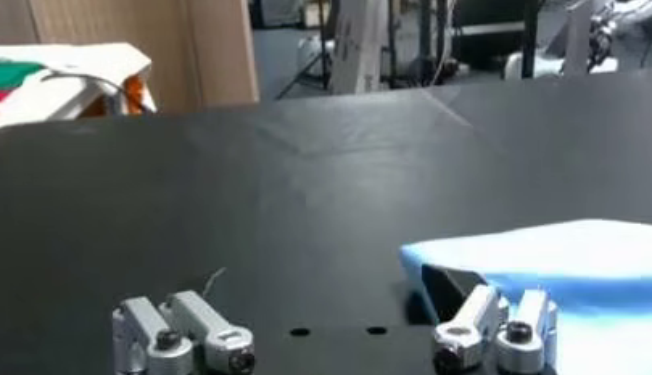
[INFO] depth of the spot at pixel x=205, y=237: 14.1 inches
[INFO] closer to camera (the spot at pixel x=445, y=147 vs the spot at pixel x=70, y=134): the spot at pixel x=445, y=147
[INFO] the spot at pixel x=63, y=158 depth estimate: 20.0 inches
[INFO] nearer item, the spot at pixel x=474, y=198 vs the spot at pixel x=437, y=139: the spot at pixel x=474, y=198
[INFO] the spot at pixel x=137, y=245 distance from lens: 14.0 inches
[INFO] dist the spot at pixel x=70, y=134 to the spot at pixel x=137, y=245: 11.1 inches
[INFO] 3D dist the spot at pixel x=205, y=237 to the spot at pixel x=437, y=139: 9.2 inches
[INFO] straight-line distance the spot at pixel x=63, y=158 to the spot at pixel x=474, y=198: 15.2 inches
